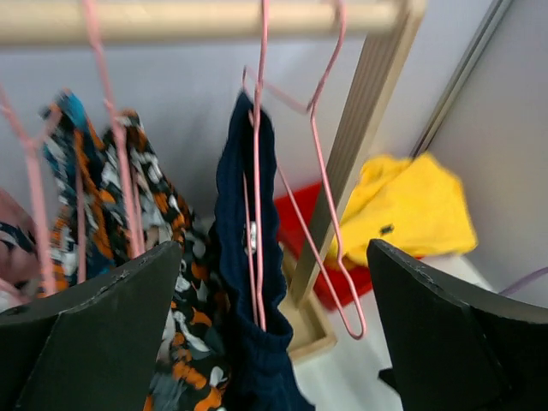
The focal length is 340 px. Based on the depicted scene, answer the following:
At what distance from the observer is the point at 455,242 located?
0.744 meters

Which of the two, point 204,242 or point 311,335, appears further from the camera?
point 311,335

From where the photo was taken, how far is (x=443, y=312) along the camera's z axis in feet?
0.270

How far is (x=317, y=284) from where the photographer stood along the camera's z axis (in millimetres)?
655

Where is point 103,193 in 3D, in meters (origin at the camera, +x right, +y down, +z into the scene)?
(-0.171, -0.008, 0.329)

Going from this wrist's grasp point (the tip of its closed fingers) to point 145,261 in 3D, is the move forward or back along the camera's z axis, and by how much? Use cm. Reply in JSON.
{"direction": "back", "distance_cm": 3.7}

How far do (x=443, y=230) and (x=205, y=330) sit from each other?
0.628m

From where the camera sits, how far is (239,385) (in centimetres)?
26.0

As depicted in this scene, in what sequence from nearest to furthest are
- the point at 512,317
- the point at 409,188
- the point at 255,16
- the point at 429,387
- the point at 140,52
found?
the point at 512,317
the point at 429,387
the point at 255,16
the point at 140,52
the point at 409,188

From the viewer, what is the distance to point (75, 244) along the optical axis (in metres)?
0.309

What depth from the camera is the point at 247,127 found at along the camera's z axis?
363 mm

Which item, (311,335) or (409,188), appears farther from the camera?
(409,188)

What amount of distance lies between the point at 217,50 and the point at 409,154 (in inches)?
26.32

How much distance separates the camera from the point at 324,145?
2.586 feet

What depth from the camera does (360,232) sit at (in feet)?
2.237

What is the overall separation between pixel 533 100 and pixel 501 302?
0.789 m

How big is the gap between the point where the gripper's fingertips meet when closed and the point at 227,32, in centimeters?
16.1

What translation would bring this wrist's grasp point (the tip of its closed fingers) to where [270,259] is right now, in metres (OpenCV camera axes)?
(-0.004, 0.037, 0.171)

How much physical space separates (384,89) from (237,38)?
0.153 metres

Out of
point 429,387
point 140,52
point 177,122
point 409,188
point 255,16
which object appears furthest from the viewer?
point 409,188

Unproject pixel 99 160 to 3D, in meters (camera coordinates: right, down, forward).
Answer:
(-0.183, -0.043, 0.346)

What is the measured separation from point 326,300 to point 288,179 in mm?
311

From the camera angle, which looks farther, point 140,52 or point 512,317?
point 140,52

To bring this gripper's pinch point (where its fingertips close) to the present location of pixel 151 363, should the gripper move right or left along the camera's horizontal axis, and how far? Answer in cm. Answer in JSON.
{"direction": "left", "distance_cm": 4.1}

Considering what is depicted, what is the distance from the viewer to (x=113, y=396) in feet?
0.290

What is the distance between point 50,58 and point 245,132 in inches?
11.65

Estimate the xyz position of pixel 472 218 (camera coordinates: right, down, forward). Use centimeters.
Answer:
(50.4, 4.4, 84.8)
